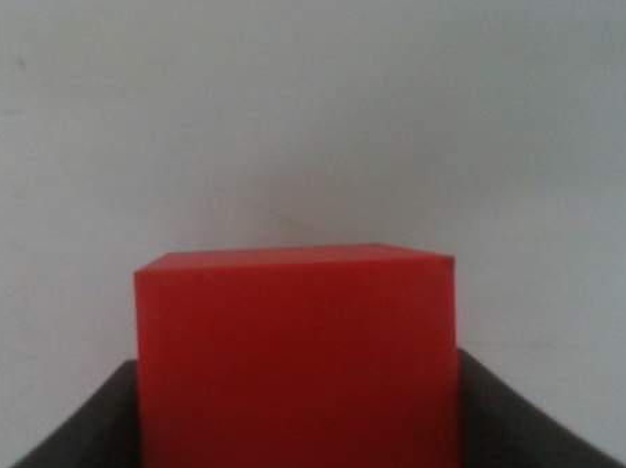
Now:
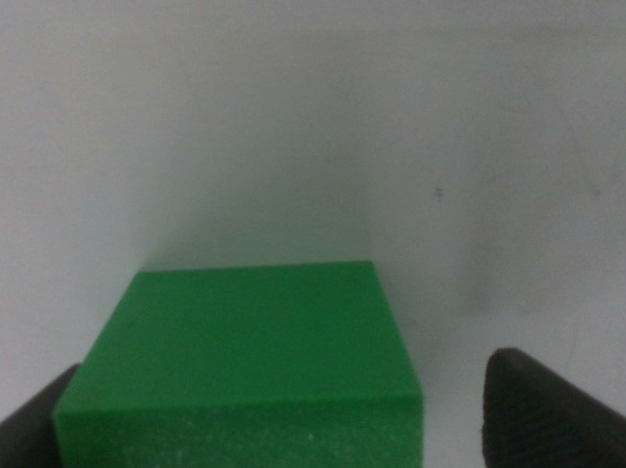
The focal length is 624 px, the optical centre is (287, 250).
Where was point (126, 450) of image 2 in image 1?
moved
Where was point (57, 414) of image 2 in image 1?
on the gripper
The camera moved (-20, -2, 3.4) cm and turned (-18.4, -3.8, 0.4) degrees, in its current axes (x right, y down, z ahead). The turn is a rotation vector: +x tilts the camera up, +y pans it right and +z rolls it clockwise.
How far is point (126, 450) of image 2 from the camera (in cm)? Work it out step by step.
Match in image 1: it moved, so can't triangulate
Depth ~ 8.7 cm
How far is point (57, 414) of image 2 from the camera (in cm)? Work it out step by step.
Match in image 1: it moves with the camera, so can't triangulate
Depth ~ 8.5 cm
